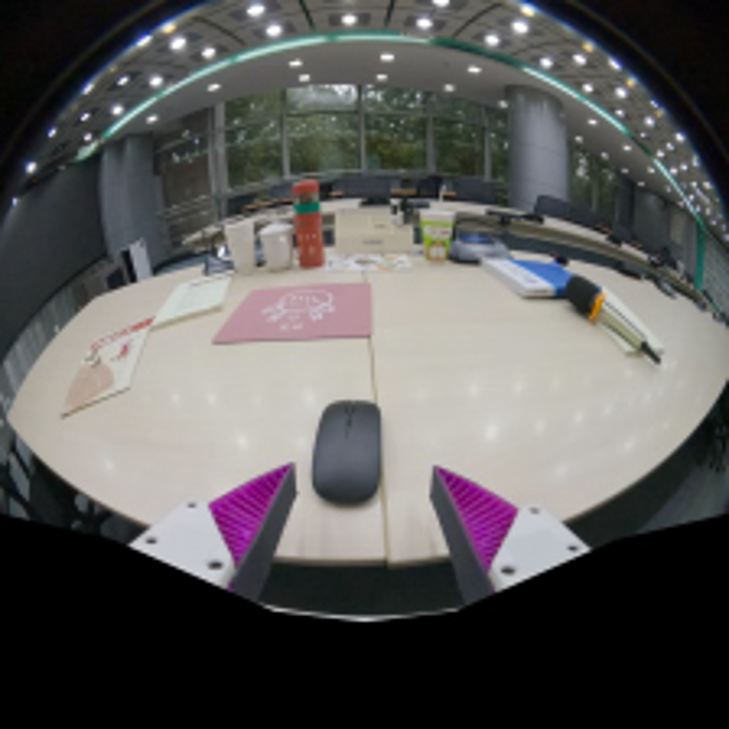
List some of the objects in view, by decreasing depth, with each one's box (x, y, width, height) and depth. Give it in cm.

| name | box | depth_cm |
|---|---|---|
| white mug | [260, 225, 33, 45] | 61.9 |
| green and white cup | [420, 208, 36, 56] | 60.8 |
| white mug | [225, 218, 32, 59] | 60.1 |
| blue book | [514, 260, 59, 36] | 58.4 |
| red bottle | [293, 179, 32, 88] | 56.6 |
| pink mouse pad | [215, 283, 156, 62] | 48.0 |
| black computer mouse | [312, 400, 69, 104] | 22.1 |

